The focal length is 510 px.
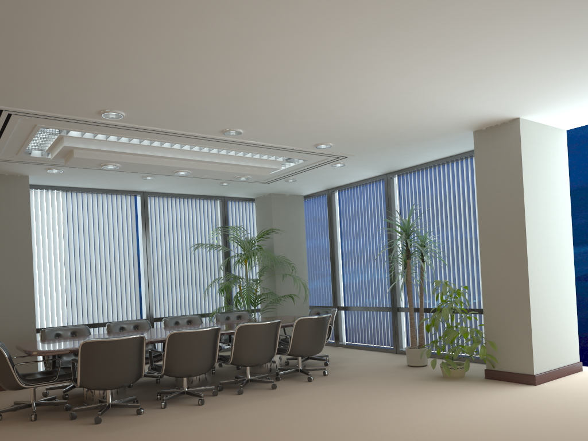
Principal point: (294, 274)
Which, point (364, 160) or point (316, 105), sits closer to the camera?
point (316, 105)

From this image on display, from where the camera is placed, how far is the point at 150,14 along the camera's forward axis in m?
3.17

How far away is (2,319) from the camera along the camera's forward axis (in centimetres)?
708

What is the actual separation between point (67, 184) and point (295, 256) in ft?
14.2

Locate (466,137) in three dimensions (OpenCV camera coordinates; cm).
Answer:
(221, -176, 650)

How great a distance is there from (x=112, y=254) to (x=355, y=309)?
441 centimetres

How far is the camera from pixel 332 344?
32.3 ft

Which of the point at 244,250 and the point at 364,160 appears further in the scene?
the point at 244,250

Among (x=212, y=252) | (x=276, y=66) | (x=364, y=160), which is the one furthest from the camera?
(x=212, y=252)

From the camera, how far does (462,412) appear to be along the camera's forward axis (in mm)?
4779

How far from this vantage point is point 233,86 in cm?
442

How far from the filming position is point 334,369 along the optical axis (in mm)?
7360

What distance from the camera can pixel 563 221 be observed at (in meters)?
6.25

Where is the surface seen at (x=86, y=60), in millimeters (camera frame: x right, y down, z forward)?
(-1541, -1588, 3760)

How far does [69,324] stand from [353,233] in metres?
5.18

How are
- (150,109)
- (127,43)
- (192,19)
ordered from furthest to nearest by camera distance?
(150,109) → (127,43) → (192,19)

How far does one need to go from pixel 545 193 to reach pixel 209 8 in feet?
15.1

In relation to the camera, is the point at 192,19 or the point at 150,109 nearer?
the point at 192,19

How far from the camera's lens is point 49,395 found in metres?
6.54

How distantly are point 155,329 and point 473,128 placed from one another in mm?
4822

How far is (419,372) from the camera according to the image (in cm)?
682

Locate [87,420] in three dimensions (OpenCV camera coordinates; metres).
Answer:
(-2.12, 1.50, 5.20)

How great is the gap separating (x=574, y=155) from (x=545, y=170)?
26.2 meters
